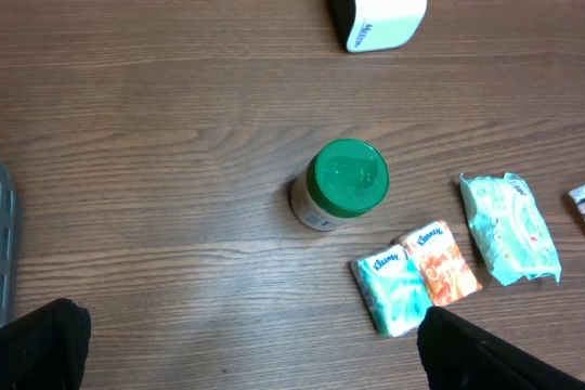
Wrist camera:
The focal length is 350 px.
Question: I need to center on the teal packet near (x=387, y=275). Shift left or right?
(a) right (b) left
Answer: (a)

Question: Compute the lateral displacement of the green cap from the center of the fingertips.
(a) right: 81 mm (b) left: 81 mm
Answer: (a)

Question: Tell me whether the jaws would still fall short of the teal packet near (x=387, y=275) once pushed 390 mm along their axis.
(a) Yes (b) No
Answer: (b)

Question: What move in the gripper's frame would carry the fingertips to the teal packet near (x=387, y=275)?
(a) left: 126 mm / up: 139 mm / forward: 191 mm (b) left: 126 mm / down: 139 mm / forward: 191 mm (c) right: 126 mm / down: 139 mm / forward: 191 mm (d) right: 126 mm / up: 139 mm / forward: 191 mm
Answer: (c)

